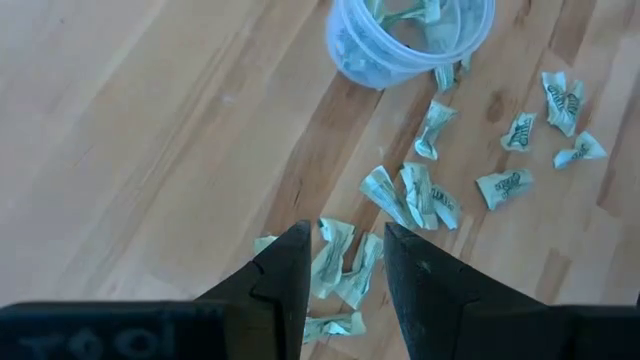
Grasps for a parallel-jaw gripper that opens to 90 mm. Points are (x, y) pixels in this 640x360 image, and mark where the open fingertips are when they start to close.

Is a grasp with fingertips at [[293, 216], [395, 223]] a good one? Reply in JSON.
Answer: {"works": false, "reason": "slips"}

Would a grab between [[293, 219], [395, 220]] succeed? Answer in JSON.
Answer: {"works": false, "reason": "slips"}

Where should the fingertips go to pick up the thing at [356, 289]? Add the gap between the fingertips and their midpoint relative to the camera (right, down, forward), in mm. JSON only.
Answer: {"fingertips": [[297, 276], [376, 285]], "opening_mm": 66, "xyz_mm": [13, 76, 252]}

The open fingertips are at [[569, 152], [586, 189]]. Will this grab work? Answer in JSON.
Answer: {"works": false, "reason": "finger_hits_object"}

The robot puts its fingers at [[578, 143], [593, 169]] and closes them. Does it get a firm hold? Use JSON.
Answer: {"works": false, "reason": "finger_hits_object"}

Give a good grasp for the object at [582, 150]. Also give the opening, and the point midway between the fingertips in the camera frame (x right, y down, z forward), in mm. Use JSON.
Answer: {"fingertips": [[561, 138], [575, 170]], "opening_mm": 37, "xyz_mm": [258, -30, 335]}

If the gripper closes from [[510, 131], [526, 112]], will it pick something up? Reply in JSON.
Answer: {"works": false, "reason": "finger_hits_object"}

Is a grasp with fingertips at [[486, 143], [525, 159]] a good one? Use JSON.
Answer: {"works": true}

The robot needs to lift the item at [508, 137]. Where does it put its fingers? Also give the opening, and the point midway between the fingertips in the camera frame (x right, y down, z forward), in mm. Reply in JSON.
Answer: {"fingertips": [[498, 168], [524, 100]], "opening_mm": 80, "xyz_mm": [186, -49, 315]}

